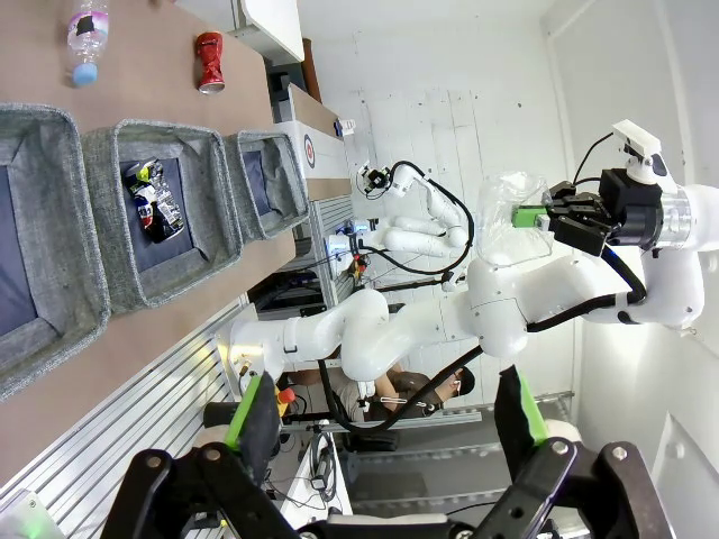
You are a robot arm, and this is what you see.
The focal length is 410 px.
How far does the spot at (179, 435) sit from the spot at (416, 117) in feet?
11.1 feet
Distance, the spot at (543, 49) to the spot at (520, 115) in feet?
2.3 feet
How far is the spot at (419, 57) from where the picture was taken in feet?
11.0 feet
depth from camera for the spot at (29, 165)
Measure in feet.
1.0 feet
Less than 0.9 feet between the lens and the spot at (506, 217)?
nope
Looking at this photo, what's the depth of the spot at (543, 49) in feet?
10.3 feet
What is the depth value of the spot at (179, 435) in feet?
2.4 feet
